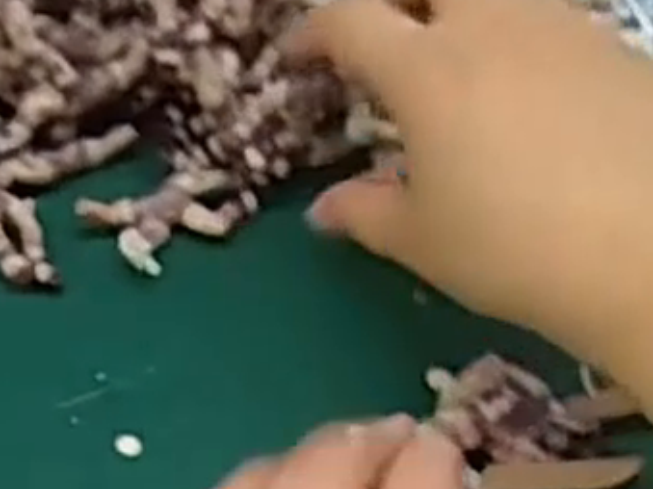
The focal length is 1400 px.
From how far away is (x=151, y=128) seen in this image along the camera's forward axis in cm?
48.4

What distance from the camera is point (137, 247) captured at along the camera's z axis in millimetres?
433

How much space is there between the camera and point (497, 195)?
357 millimetres

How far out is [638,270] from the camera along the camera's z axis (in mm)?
327

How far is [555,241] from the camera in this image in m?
0.345

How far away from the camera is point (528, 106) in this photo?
35.5cm

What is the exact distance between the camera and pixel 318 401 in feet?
1.362

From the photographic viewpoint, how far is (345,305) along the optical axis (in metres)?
0.440

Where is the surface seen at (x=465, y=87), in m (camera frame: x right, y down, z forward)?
(0.034, -0.039, 0.367)

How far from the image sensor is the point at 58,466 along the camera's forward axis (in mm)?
392

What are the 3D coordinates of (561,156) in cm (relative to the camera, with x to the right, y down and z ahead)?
(5.5, -2.0, 34.6)
